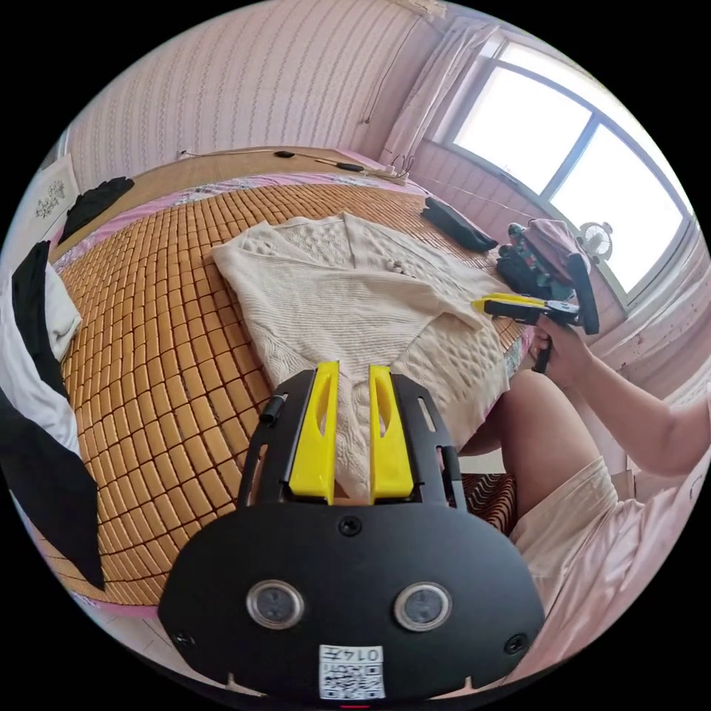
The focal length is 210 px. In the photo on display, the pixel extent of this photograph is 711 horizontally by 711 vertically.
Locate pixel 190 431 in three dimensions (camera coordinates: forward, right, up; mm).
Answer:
(178, -183, -75)

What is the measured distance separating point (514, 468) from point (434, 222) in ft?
2.704

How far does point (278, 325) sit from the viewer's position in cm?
26.5

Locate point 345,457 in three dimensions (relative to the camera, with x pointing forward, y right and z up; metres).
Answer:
(0.210, -0.014, -0.101)

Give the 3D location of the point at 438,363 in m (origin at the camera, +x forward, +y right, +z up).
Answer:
(0.304, 0.122, -0.001)

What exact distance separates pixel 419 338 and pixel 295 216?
42.9cm

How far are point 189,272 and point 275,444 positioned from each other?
0.376 meters

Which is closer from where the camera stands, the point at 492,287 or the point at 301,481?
the point at 301,481

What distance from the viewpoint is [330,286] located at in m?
0.331

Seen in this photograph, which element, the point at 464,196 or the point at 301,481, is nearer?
the point at 301,481

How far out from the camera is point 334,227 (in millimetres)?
440

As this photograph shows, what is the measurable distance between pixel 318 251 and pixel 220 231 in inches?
9.18

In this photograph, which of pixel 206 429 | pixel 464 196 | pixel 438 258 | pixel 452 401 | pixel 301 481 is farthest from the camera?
pixel 464 196

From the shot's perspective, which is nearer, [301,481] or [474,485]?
[301,481]

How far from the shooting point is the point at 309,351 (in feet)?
0.854

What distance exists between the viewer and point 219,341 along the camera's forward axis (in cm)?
23.7

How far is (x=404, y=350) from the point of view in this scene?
29.9cm

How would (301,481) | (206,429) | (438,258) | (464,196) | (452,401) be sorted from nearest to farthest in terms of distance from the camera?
(301,481) → (206,429) → (452,401) → (438,258) → (464,196)

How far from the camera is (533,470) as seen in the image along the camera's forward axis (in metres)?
0.263

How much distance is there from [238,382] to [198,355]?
0.068 metres

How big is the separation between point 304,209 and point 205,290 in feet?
1.217

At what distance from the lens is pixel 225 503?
157mm

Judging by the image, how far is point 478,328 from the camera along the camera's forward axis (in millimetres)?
385
